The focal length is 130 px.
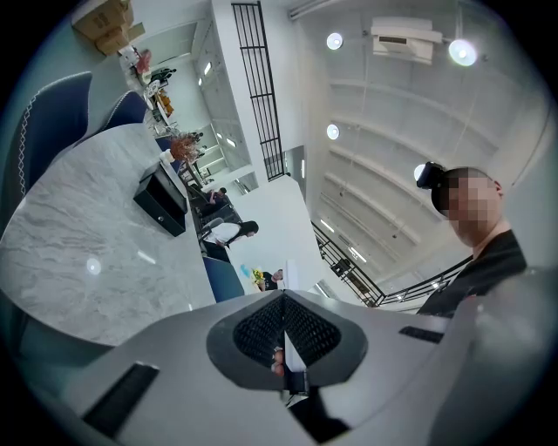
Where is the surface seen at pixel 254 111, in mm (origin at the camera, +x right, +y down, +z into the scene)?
(-777, -3277, 3051)

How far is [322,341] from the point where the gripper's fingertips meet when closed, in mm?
54

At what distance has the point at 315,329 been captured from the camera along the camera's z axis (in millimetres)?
67

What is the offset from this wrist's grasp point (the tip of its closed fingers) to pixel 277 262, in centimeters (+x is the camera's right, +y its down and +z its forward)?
(-9.0, 80.4, 281.9)

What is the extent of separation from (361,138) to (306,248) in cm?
412.0

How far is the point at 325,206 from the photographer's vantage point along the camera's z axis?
680.8cm

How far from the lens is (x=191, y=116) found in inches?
142.40

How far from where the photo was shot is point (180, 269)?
15.41 inches

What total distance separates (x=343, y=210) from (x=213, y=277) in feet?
20.51

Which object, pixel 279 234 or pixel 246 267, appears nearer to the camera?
pixel 246 267

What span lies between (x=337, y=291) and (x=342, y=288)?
17.7cm

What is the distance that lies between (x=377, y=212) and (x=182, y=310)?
5876 mm

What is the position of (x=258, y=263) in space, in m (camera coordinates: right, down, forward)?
(-0.512, 0.869, 2.879)

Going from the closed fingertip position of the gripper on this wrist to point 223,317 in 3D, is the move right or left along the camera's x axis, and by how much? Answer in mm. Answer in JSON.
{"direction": "left", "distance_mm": 41}

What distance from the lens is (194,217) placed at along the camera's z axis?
10.078 feet

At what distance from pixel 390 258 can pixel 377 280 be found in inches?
47.67

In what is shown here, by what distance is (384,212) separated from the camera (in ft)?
13.61

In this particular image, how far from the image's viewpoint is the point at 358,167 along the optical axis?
432.9 cm

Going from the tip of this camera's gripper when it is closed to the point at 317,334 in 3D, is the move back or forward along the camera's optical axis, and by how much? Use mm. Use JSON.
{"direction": "back", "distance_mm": 45}

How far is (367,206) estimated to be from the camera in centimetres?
477.0

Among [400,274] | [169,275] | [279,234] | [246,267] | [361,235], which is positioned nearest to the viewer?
[169,275]

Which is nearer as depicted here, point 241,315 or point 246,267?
point 241,315

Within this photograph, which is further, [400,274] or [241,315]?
[400,274]

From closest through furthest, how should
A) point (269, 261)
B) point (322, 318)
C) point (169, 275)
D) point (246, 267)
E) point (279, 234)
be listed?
point (322, 318) → point (169, 275) → point (246, 267) → point (269, 261) → point (279, 234)

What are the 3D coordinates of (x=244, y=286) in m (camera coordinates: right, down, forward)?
(-0.363, 0.606, 1.212)

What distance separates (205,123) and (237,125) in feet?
7.22

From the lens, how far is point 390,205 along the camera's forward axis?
3.93 meters
